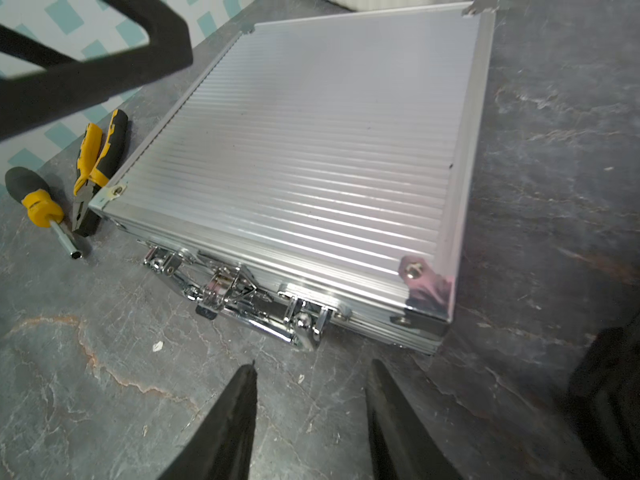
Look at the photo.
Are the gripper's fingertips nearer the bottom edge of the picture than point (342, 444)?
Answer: No.
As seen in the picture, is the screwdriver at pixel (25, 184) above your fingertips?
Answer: Yes.
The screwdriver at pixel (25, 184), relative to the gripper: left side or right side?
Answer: Left, as far as I can tell.
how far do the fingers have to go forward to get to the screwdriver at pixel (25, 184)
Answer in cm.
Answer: Roughly 22.0 centimeters.
